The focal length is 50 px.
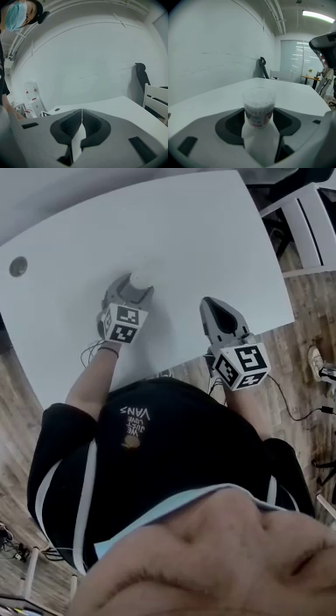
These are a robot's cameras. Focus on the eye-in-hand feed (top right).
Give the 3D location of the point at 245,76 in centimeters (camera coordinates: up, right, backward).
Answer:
(13.1, -11.6, -84.2)

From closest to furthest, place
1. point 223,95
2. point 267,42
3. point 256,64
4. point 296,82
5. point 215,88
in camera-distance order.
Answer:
point 223,95, point 215,88, point 256,64, point 267,42, point 296,82

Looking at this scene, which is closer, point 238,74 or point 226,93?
point 226,93

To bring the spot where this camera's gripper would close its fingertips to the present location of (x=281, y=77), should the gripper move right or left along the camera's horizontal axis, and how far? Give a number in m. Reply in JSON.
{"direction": "right", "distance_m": 0.401}

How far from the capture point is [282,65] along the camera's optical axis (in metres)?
2.02

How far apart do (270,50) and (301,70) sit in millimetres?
1655

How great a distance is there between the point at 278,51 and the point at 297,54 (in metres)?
0.90

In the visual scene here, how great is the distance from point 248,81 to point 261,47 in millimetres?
1088

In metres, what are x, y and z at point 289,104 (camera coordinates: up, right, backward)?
(-0.078, 0.137, -0.144)

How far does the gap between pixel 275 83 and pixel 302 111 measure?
0.30 meters

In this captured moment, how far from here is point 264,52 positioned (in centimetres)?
120.8

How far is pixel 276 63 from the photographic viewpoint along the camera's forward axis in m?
2.15

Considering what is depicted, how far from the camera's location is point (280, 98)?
19.0 centimetres

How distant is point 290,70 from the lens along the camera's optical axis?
1.86 meters

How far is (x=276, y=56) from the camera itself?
79.57 inches

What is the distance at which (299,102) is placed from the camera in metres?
0.14

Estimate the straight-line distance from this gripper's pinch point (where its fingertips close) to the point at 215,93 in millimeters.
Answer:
279

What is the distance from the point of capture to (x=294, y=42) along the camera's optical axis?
136.2cm

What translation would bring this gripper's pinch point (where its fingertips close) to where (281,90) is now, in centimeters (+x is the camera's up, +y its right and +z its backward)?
(1.6, 14.7, -15.4)

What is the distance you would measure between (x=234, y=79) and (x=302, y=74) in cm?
269.2

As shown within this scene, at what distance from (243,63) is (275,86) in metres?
0.63

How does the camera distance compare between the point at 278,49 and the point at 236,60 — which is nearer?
the point at 236,60

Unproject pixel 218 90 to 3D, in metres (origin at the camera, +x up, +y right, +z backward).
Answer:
(-0.040, -0.214, -0.294)

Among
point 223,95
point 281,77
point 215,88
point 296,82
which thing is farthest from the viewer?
point 296,82

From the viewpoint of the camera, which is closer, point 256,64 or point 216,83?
point 216,83

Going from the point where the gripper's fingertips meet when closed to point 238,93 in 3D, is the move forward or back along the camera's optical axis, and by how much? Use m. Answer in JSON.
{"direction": "forward", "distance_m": 0.146}

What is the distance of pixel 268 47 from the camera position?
135.4 cm
